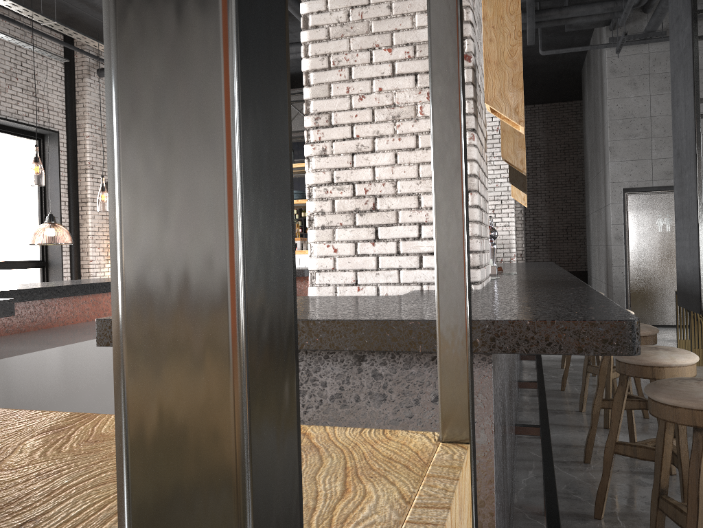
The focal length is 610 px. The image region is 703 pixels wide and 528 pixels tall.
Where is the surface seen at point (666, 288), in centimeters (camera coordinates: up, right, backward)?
(-55, 468, -904)

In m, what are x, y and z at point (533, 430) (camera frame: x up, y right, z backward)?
(-1.01, 1.03, -3.44)

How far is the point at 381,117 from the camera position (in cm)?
284

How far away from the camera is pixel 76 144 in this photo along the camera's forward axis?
10.2 meters

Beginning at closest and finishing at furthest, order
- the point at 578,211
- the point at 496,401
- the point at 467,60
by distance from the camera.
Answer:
the point at 496,401 → the point at 467,60 → the point at 578,211

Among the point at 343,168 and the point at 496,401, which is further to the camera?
the point at 343,168

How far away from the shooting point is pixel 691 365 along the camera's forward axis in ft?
8.40

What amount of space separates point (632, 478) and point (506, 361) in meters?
1.34

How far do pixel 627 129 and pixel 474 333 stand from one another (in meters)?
8.62

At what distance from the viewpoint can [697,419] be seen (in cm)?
188

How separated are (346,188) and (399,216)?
0.94ft

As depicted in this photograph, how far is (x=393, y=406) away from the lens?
5.70 ft

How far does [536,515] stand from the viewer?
113 inches

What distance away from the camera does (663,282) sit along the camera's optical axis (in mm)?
9050

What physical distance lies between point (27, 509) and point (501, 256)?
9.37 m

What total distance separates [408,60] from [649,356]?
167 centimetres

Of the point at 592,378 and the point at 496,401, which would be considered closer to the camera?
the point at 496,401

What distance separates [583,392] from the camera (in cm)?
457

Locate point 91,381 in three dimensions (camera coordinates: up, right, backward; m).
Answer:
(-0.82, -1.65, -3.87)

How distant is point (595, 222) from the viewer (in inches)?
442

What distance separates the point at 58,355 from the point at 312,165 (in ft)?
6.48

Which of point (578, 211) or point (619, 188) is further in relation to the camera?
point (578, 211)

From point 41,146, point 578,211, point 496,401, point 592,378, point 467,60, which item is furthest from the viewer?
point 578,211
